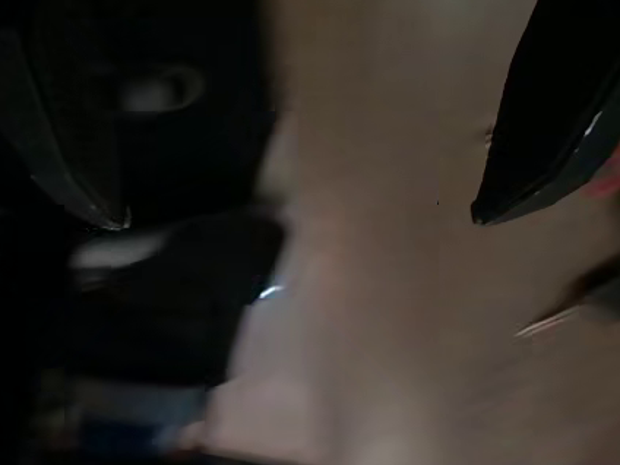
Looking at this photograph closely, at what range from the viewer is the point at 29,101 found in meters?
0.07

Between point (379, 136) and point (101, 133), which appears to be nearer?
point (101, 133)

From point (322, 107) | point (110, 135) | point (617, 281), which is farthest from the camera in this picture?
point (617, 281)

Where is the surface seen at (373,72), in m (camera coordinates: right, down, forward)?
(0.020, -0.051, 0.193)

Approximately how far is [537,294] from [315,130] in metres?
0.16

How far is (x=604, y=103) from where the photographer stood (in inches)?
2.98

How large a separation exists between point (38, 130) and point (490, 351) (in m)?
0.35

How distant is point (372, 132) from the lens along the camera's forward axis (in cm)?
22.8

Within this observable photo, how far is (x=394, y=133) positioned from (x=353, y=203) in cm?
5.1

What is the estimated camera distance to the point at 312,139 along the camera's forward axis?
0.766 feet

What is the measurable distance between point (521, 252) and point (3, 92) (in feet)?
0.85

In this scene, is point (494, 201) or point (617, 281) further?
point (617, 281)

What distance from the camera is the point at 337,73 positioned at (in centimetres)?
19.5

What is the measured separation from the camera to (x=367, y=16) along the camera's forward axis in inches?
7.01

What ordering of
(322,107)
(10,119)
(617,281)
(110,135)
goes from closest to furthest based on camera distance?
(10,119) < (110,135) < (322,107) < (617,281)

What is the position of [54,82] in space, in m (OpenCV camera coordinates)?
(-0.031, -0.018, 0.070)

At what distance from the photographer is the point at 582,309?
31.7cm

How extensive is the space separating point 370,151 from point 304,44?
6.4 cm

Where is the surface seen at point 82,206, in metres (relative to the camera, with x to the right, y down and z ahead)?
(-0.036, -0.004, 0.091)

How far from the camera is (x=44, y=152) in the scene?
7.7 cm

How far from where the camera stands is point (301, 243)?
0.30 meters

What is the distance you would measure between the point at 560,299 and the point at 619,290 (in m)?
0.03
